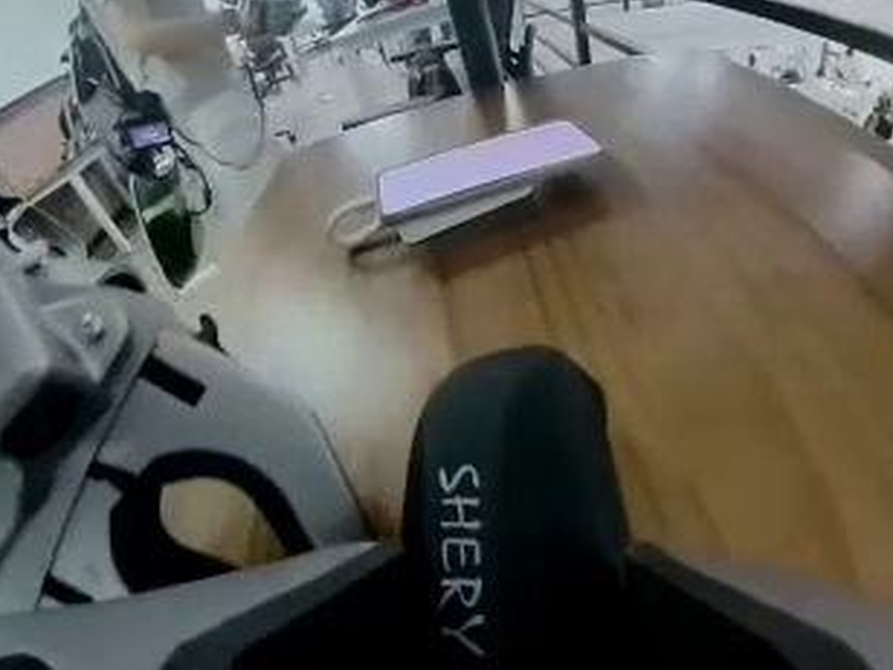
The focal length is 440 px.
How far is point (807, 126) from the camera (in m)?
0.313
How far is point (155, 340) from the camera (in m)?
0.098
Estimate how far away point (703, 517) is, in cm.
14.2
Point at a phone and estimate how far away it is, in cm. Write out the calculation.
Pixel: (494, 163)
Edge pixels: (378, 198), (593, 139)
Size in pixels = sqrt((593 - 378)^2 + (198 - 139)^2) = 223 px
Physical size ≈ 16.0 cm
Depth = focal length * physical size / size in pixels = 440 * 16.0 / 223 = 31.6 cm
